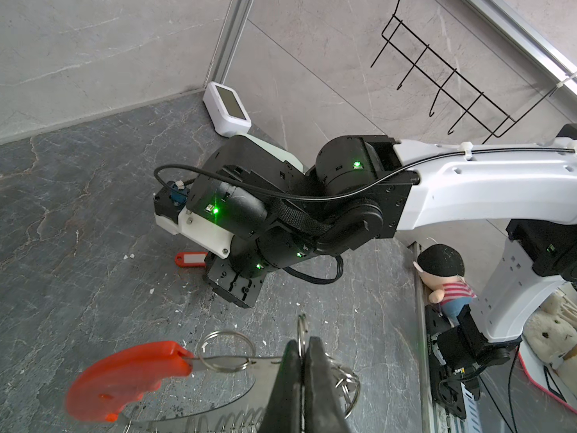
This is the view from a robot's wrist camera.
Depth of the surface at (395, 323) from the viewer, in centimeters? 52.0
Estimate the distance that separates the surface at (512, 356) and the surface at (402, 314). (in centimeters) 38.4
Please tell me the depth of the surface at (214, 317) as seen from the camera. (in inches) 14.0
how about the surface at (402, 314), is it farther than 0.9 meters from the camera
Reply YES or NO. NO
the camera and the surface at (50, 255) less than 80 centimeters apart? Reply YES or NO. YES
